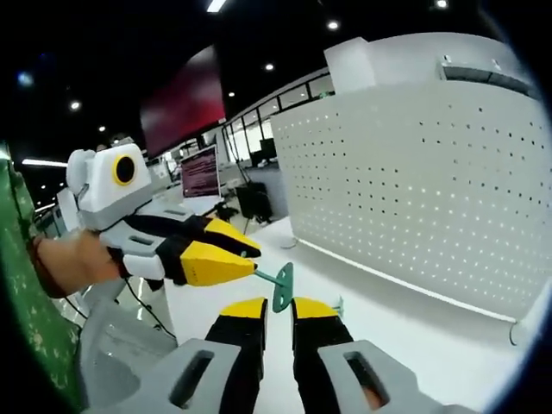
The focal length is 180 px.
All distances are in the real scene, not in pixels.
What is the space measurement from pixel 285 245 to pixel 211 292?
0.26 metres

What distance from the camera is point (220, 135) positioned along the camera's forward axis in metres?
5.66

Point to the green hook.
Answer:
[282, 289]

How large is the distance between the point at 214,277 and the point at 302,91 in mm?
4393

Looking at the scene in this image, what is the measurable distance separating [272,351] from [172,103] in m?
0.91

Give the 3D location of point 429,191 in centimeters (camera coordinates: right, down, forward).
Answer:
(23.1, -3.3, 20.7)

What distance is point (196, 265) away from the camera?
105 mm

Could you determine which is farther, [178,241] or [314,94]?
[314,94]

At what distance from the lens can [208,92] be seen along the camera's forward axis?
521 millimetres

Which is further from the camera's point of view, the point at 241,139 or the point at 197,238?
the point at 241,139

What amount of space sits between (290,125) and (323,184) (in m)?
0.16

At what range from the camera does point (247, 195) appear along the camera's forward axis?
271.8 centimetres

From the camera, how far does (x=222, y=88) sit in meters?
0.50

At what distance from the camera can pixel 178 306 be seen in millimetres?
362

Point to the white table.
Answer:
(414, 344)

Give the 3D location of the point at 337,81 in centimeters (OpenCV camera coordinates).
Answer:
(88.4, -198.6, 211.3)

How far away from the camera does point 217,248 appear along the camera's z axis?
11.4 cm

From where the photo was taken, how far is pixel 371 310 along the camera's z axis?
272 mm

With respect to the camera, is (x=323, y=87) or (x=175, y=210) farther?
(x=323, y=87)
